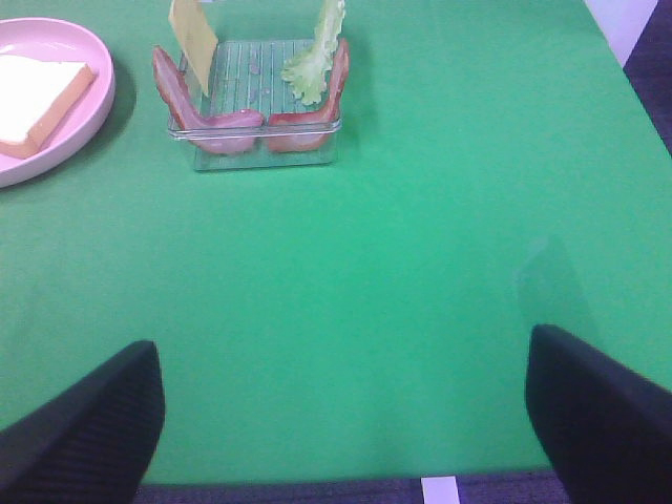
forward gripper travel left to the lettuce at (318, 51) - 411 mm.
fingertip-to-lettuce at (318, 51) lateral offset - Left by 7 mm.
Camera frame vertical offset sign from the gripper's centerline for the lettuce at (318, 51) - Up.
